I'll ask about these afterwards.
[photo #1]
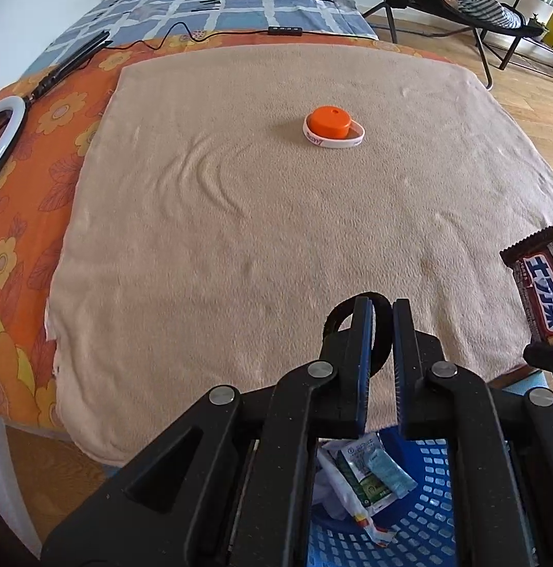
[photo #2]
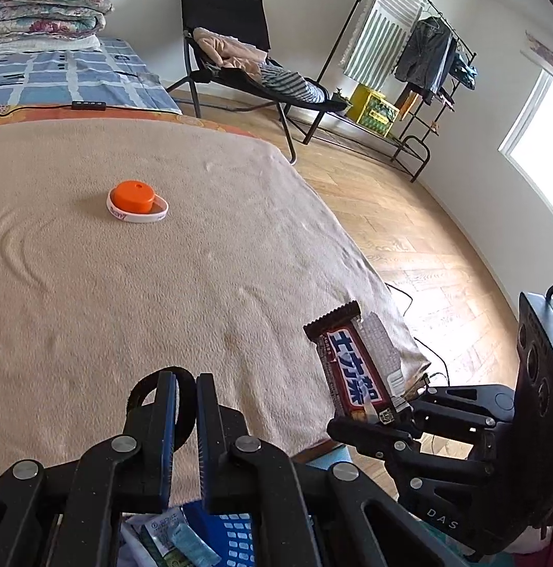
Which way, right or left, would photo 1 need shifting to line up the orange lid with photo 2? left
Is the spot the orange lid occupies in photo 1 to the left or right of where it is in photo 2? right
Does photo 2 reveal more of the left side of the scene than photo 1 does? no
